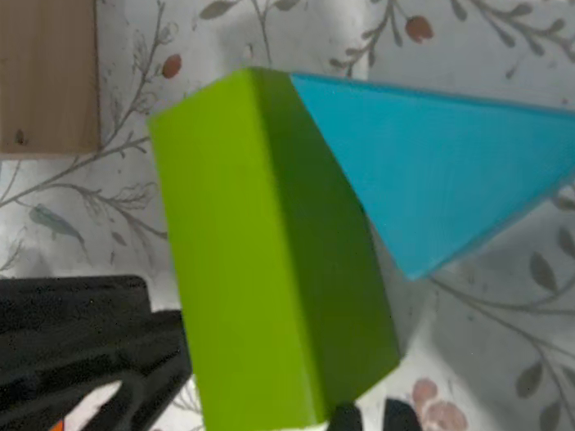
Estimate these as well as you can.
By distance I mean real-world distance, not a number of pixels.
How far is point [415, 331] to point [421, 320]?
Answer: 3 millimeters
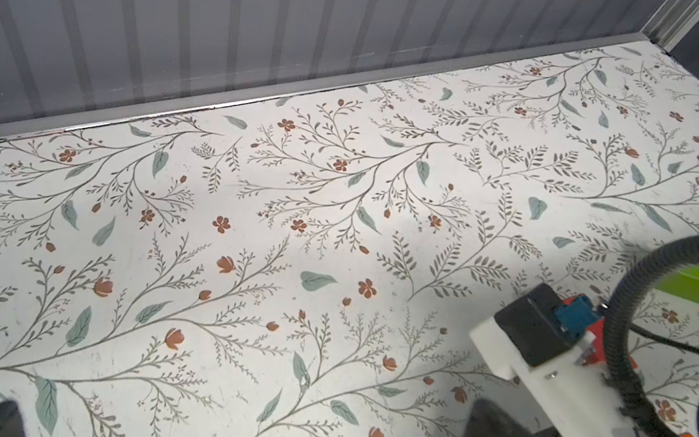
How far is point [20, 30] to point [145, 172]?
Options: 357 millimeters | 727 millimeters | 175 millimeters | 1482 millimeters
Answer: 175 millimeters
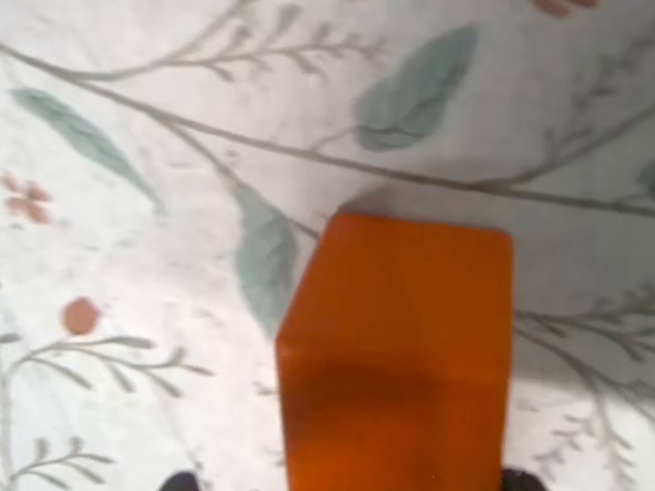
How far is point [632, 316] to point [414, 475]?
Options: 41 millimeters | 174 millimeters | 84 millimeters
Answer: 41 millimeters
